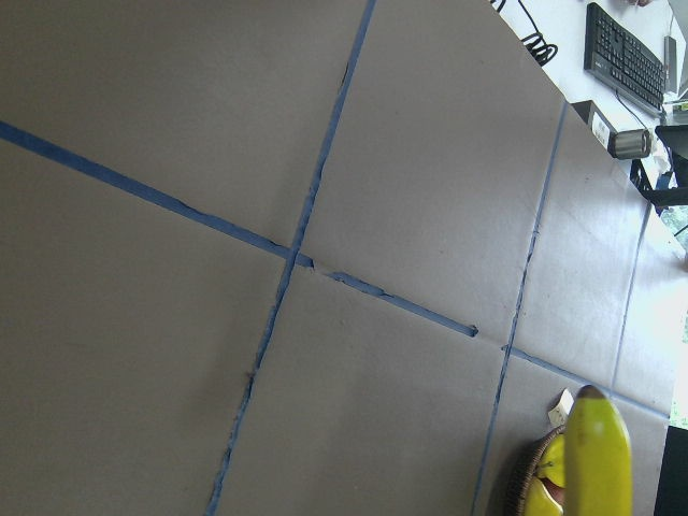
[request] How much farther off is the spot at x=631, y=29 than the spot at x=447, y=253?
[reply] 0.613 m
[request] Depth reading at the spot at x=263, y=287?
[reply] 0.427 m
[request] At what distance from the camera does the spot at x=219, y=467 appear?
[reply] 0.407 m
